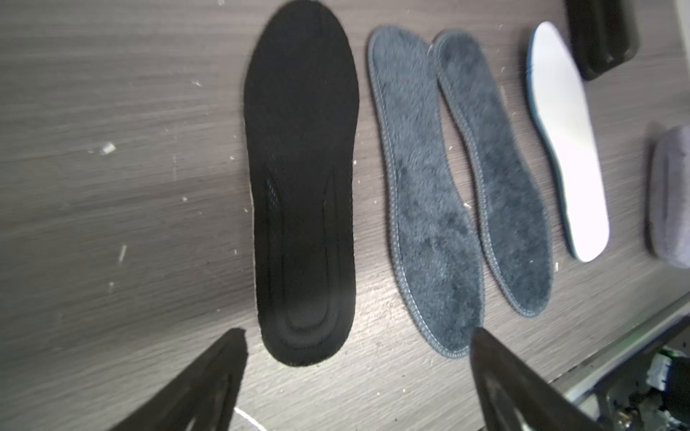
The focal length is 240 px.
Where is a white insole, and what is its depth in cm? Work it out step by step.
Location: (554, 81)
Opposite edges: (539, 25), (596, 256)
Span in pixels = √((596 - 539)² + (256 - 25)²) = 238 px
Actual span ≈ 22.9 cm
Distance from the camera = focal length · actual span / span in pixels = 240 · 22.9 / 238 = 23.1 cm
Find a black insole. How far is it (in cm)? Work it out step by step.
Location: (300, 86)
Opposite edges: (251, 182), (351, 182)
Span in pixels = 351 - 251 = 100 px
Actual span ≈ 6.8 cm
Distance from the camera = focal length · actual span / span in pixels = 240 · 6.8 / 100 = 16.3 cm
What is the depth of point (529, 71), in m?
0.233
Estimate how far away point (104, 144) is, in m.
0.136
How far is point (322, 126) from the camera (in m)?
0.172
